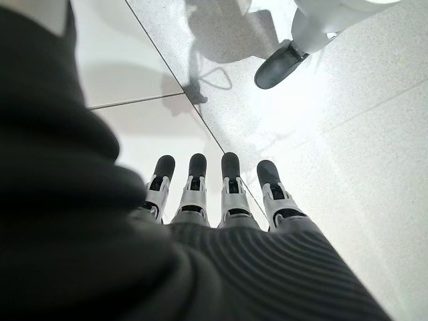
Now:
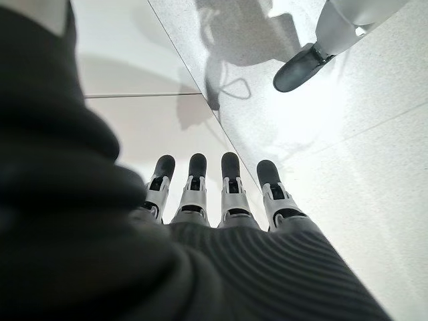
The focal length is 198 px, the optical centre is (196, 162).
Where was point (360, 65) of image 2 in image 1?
[335, 61]
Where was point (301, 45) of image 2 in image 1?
[280, 42]
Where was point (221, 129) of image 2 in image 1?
[205, 128]
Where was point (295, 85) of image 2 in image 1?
[275, 82]
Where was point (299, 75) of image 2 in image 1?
[279, 72]
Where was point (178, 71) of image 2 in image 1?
[160, 69]
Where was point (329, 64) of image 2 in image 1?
[306, 60]
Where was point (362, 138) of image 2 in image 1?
[339, 131]
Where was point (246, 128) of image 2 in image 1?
[230, 125]
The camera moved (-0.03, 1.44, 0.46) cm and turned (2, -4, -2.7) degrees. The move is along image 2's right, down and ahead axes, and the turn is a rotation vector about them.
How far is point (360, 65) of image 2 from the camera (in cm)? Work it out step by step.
Match in image 1: (335, 61)
Lens distortion: small
Without the rotation = (335, 61) rotated by (-2, 4, 2.7) degrees = (359, 72)
Shift in y = 72 − 65 = 7 px, too small to triangulate
Estimated depth ≈ 45.6 cm
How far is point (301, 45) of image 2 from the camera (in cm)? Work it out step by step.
Match in image 1: (280, 42)
Lens distortion: small
Without the rotation = (280, 42) rotated by (-2, 4, 2.7) degrees = (300, 52)
Shift in y = 52 − 45 = 7 px, too small to triangulate
Estimated depth ≈ 46.7 cm
